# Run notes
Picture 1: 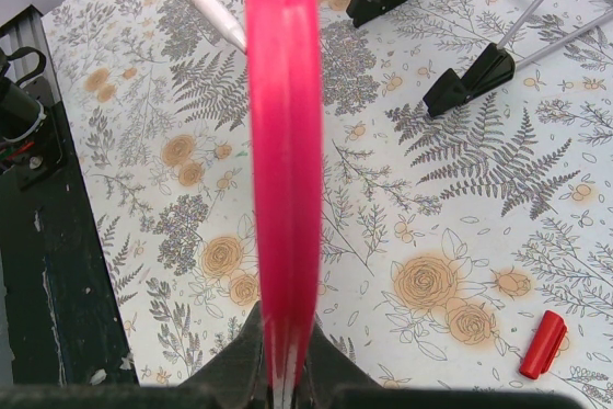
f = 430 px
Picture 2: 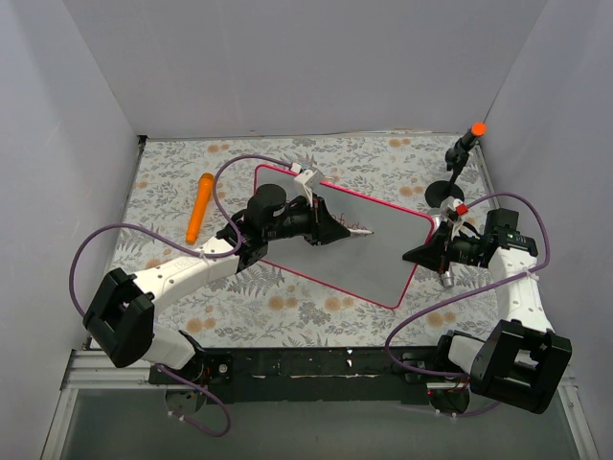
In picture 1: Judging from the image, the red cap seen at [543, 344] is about 1.7 in long.
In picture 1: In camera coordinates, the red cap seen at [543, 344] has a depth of 10.1 in.
